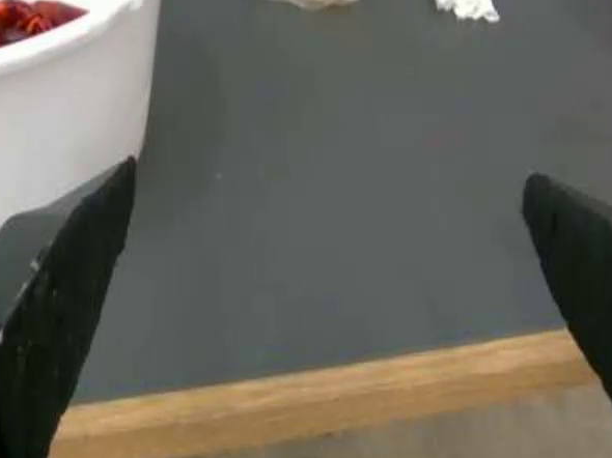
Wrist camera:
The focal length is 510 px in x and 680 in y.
Input: For this photo, is the surface at [304, 93] or the surface at [272, 244] closer to the camera?
Output: the surface at [272, 244]
Input: What is the distance between the camera and the surface at [345, 176]?
Output: 295 millimetres
Input: Camera distance of the surface at [395, 127]?
Output: 333 millimetres
Input: Tell me the distance between the camera and the surface at [524, 428].
Output: 1190 millimetres
Input: distance camera the surface at [402, 177]
Output: 302 millimetres
Input: depth of the surface at [90, 445]
Output: 190 millimetres
Input: Distance between the surface at [395, 127] and the surface at [272, 244] please
Output: 122 millimetres
